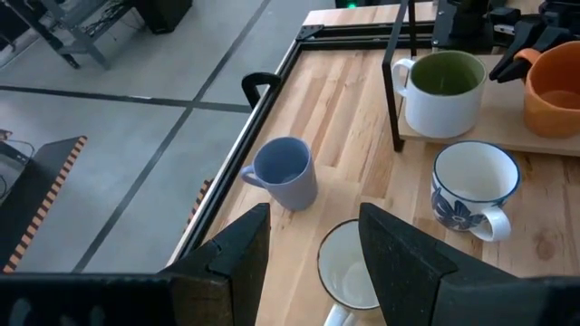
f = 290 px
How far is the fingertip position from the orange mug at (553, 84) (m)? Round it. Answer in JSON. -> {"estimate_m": 0.44}
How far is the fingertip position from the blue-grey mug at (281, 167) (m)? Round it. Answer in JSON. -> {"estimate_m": 0.37}
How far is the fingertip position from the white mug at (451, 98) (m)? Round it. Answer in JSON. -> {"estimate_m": 0.34}
